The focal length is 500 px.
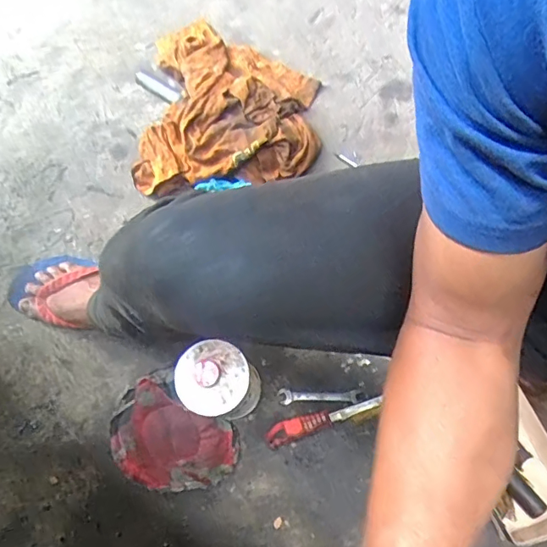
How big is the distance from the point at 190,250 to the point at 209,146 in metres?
0.52

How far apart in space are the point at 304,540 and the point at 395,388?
1.455 ft

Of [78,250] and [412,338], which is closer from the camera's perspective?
[412,338]

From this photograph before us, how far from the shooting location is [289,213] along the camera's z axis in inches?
13.13

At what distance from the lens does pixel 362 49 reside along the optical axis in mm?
913

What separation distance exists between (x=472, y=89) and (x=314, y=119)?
2.170 ft

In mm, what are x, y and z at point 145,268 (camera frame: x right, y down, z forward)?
(-85, -3, 330)

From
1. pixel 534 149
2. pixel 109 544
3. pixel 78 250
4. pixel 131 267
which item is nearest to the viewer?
pixel 534 149

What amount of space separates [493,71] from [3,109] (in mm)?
944

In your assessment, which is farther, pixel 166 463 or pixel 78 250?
pixel 78 250

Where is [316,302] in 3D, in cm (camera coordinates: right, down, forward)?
(3.0, 2.1, 35.3)

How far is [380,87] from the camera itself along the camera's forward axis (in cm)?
89.2

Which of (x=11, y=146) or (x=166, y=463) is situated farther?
(x=11, y=146)

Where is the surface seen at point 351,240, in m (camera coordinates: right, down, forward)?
(0.054, -0.023, 0.345)

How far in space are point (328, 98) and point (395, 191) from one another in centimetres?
58.7

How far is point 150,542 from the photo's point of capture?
68.2 cm

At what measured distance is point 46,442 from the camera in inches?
28.92

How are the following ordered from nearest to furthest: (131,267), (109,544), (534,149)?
1. (534,149)
2. (131,267)
3. (109,544)

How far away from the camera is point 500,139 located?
243 millimetres

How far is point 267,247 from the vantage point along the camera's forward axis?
1.066 feet

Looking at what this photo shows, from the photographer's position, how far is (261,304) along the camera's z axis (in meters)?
0.34

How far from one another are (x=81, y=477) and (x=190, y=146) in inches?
20.70

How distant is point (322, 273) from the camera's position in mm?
344
